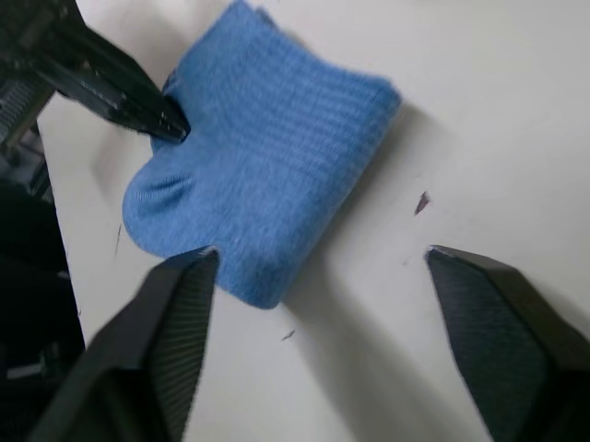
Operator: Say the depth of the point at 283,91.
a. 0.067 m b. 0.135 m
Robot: b.
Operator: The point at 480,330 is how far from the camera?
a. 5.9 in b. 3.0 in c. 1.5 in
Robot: b.
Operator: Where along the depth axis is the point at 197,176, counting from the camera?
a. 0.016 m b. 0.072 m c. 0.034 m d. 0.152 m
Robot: d.
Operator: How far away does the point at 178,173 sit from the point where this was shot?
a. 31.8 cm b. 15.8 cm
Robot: b.
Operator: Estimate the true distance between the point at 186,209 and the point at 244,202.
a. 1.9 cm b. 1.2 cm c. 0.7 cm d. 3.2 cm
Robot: d.
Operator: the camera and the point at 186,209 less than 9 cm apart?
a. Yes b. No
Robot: b.
